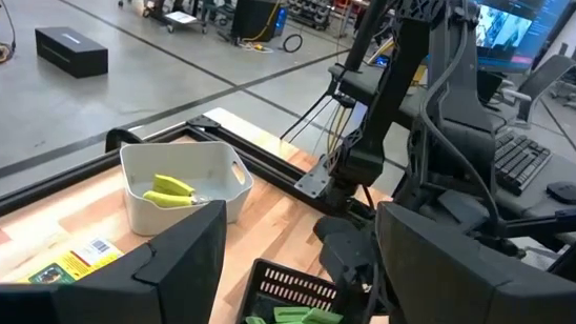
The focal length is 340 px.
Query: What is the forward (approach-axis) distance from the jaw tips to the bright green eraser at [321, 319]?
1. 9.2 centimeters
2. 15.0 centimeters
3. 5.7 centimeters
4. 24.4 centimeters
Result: 4
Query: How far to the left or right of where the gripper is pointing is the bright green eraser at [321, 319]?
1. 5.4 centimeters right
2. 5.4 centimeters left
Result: 1
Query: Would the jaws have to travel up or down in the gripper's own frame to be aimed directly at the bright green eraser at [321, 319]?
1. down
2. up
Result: 1
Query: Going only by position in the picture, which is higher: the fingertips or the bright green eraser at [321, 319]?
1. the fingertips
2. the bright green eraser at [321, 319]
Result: 1
